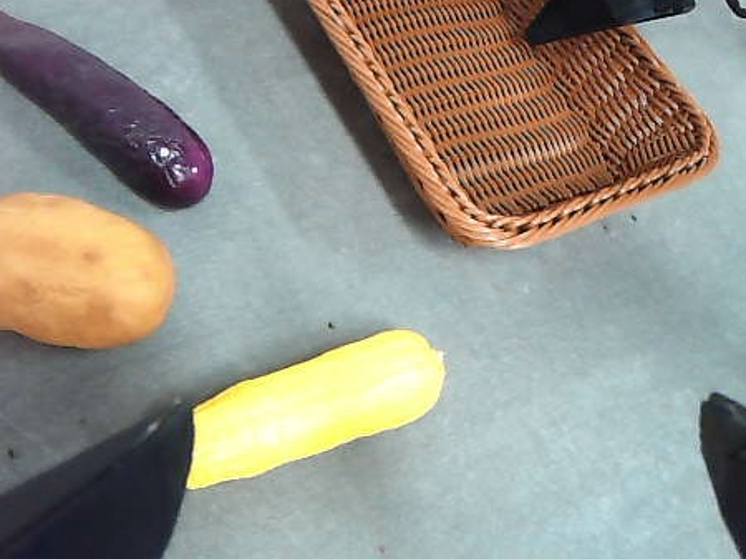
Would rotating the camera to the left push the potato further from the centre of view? no
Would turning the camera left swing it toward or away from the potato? toward
